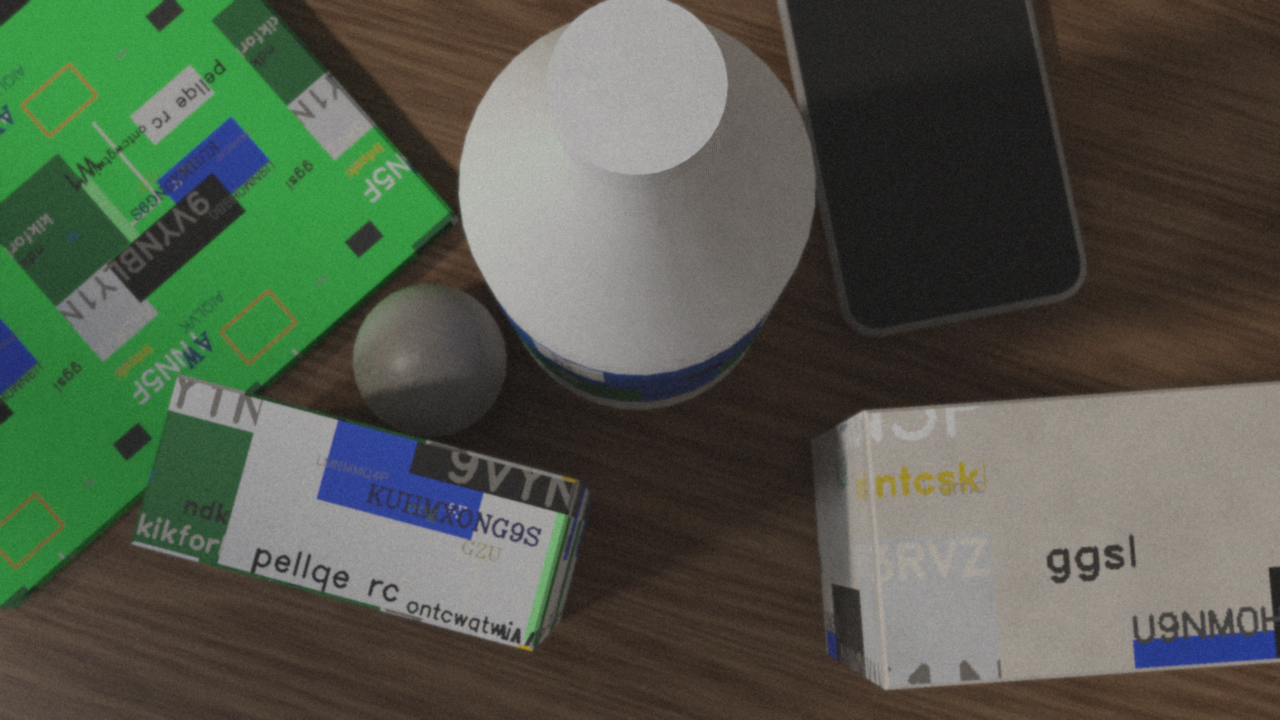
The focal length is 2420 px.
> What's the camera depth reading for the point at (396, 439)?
52.0 centimetres
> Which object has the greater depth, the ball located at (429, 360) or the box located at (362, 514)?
The ball
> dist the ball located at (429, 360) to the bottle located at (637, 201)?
23.2 centimetres
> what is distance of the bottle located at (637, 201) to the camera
43.2 centimetres
